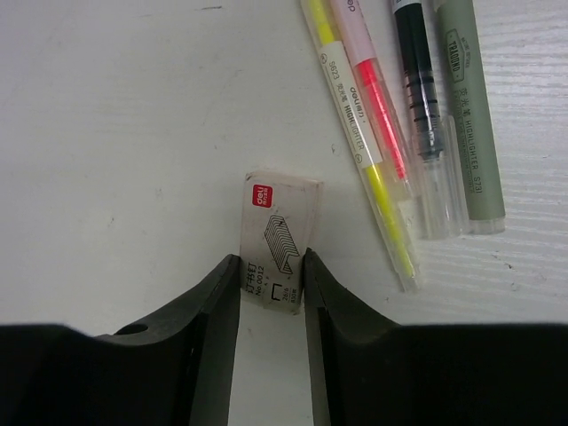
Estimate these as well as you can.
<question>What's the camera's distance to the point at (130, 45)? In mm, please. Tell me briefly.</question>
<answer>Its depth is about 165 millimeters.</answer>
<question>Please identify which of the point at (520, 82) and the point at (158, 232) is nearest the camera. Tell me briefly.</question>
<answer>The point at (520, 82) is closer to the camera.</answer>
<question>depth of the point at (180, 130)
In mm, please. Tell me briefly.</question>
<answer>Looks like 163 millimeters.</answer>
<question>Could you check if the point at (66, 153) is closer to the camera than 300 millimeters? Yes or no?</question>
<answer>yes</answer>
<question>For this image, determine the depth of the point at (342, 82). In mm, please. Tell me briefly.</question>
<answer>Roughly 134 millimeters.</answer>
